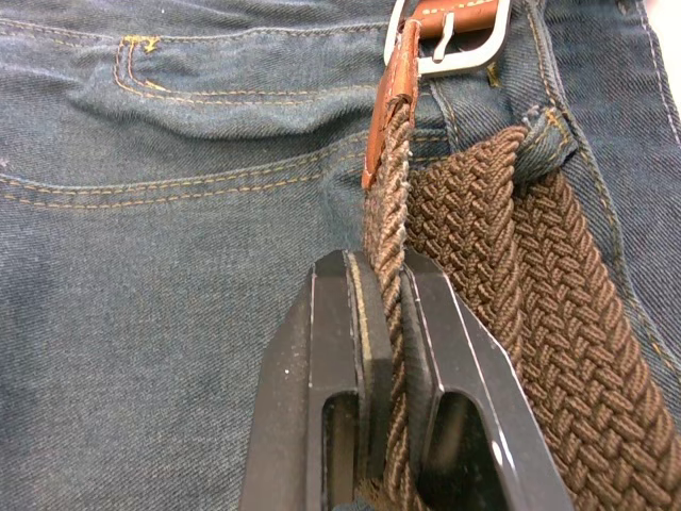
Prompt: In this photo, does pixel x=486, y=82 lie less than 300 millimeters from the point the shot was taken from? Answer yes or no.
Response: yes

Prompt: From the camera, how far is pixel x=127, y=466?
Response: 3.7 inches

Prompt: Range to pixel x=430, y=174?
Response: 4.0 inches

